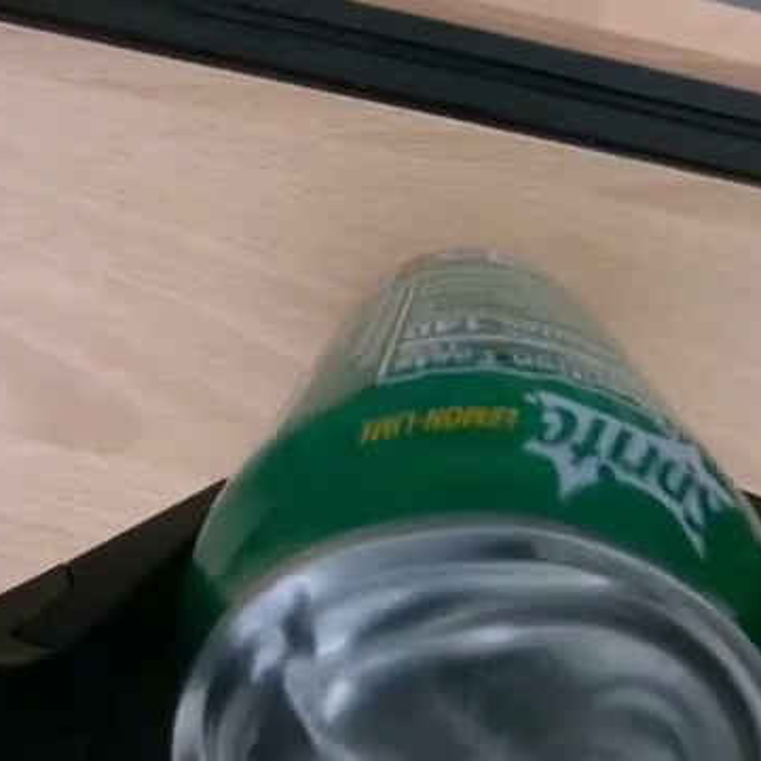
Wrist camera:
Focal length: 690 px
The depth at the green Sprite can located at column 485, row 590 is 60 millimeters.
